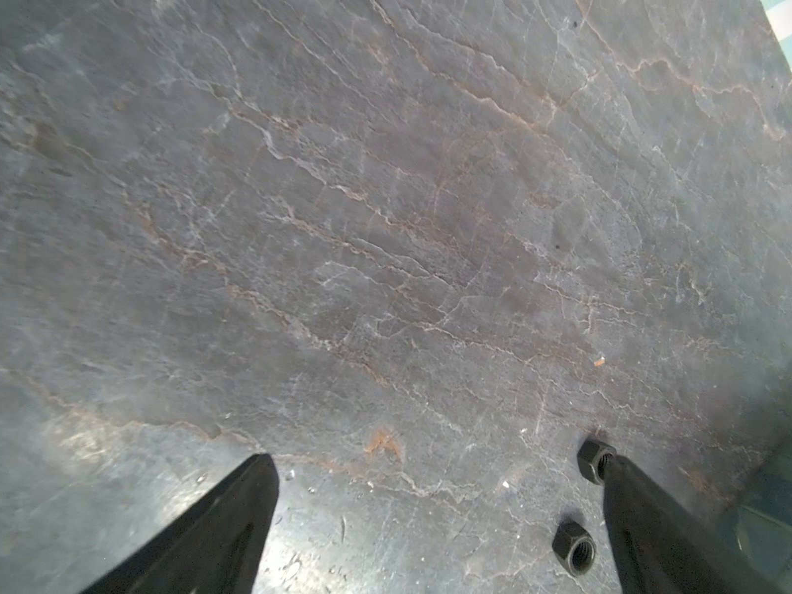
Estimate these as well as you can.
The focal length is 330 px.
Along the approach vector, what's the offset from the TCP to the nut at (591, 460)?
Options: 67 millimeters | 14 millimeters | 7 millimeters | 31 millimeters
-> 67 millimeters
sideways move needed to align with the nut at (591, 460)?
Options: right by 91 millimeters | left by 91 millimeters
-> right by 91 millimeters
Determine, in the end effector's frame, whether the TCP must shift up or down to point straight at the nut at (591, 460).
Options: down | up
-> down
